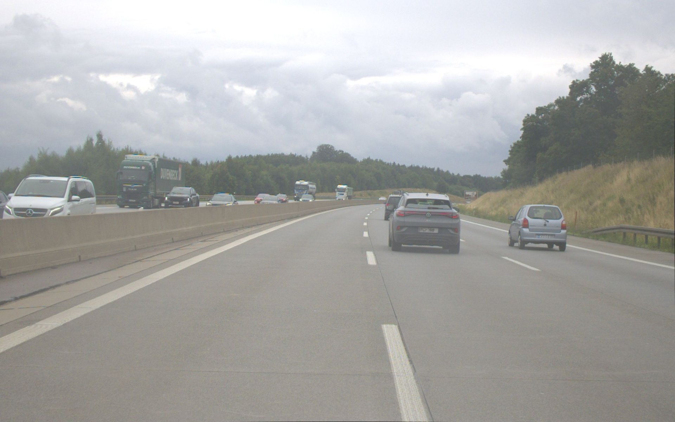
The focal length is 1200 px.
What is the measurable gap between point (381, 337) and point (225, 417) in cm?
481

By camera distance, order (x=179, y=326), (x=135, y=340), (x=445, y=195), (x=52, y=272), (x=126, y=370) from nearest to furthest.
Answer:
(x=126, y=370) → (x=135, y=340) → (x=179, y=326) → (x=52, y=272) → (x=445, y=195)

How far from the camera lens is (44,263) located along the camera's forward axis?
854 inches

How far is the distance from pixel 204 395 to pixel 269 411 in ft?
2.85

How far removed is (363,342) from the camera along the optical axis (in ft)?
40.3

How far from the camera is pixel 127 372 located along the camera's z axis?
10017mm

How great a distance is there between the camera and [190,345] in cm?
1169

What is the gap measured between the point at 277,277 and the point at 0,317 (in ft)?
24.1

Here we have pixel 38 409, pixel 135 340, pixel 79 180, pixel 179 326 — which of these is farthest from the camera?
pixel 79 180

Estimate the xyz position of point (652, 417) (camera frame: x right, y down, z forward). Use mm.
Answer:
(2225, 1464, 8442)

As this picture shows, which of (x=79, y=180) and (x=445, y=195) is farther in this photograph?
(x=79, y=180)

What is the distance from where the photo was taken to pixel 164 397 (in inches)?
349

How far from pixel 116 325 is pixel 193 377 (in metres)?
3.58

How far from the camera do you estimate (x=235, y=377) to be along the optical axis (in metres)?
9.86

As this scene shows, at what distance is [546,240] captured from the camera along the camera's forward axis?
36.3m

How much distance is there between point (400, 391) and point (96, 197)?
30389mm

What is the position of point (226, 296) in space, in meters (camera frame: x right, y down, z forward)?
(-1.54, 1.27, 17.10)

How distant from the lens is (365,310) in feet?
51.0

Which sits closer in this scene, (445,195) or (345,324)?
(345,324)

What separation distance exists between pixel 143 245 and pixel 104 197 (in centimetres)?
1014

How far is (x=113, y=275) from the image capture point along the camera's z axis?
68.4 ft

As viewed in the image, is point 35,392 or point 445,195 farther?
point 445,195

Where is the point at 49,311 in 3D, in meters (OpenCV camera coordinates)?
(-3.46, 1.26, 14.55)
